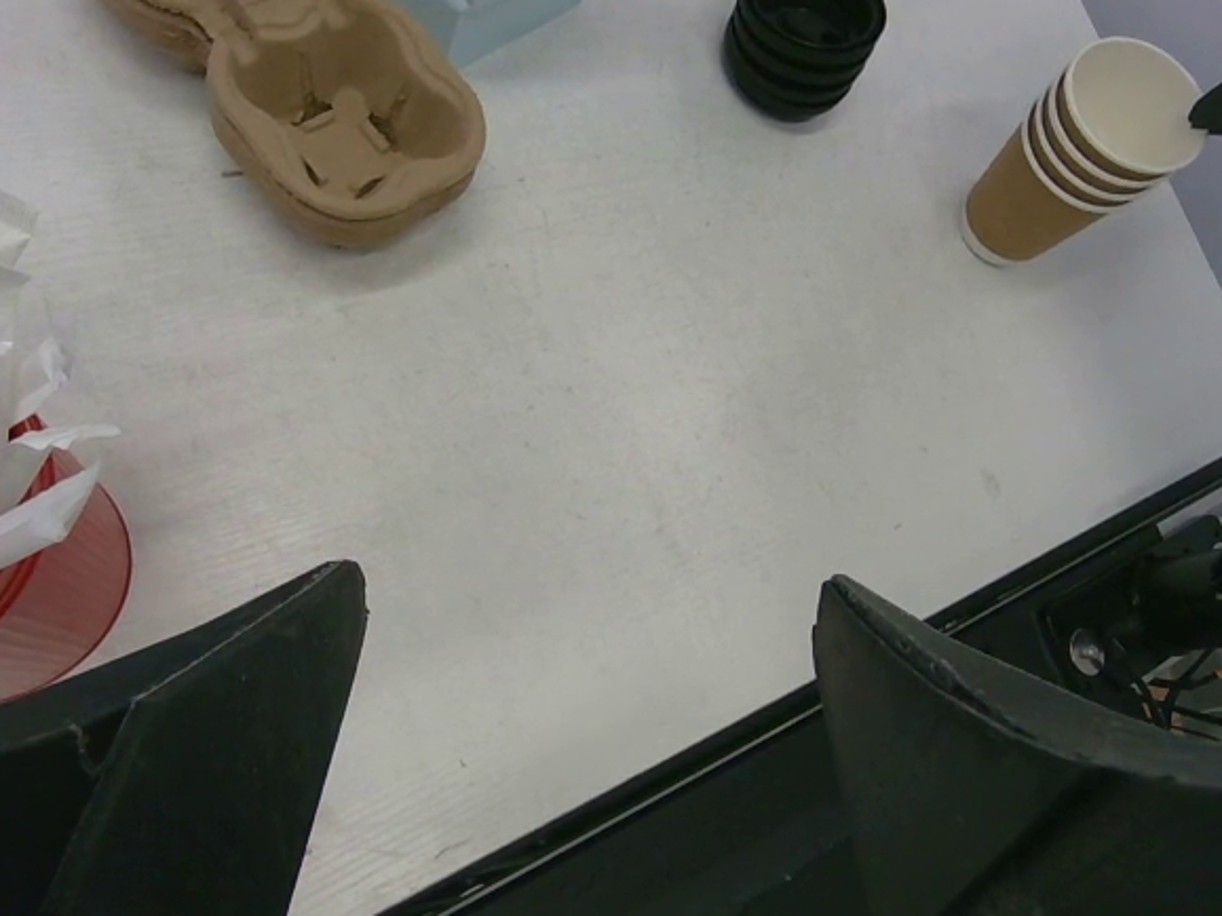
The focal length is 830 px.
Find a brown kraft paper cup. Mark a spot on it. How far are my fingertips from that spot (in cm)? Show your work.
Where the fingertips would meet: at (586, 586), depth ≈ 14.9 cm
Brown kraft paper cup: at (1020, 218), depth ≈ 52.1 cm
Ahead = object depth - fingertip depth = 52.1 - 14.9 = 37.2 cm
Right of the fingertips ≈ 26.2 cm
Down from the fingertips ≈ -18.9 cm
Total distance = √(ahead² + right² + down²) = √(37.2² + 26.2² + (-18.9)²) = 49.3 cm
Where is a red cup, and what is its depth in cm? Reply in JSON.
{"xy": [15, 630], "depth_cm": 23.6}
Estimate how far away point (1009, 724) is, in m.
0.08
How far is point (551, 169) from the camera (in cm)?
46.7
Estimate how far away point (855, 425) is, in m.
0.51
